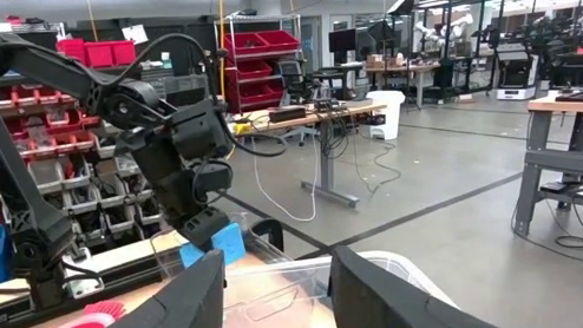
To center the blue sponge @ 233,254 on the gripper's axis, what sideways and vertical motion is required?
17 millimetres left, then 215 millimetres down

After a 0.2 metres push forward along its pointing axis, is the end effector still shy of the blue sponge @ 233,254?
yes

